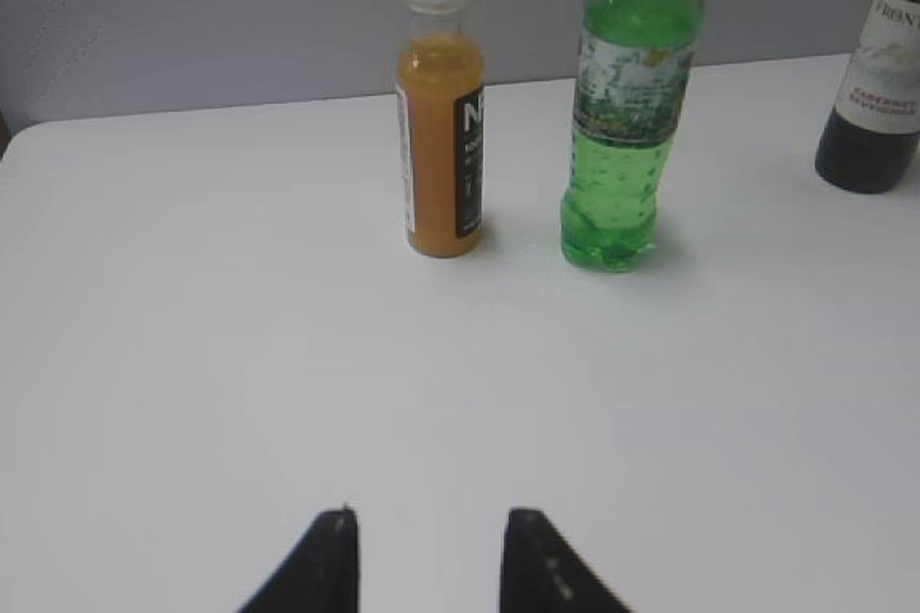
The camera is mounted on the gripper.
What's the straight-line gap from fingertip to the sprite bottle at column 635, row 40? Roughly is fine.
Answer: Approx. 33 cm
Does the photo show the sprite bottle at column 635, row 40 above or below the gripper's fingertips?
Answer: Above
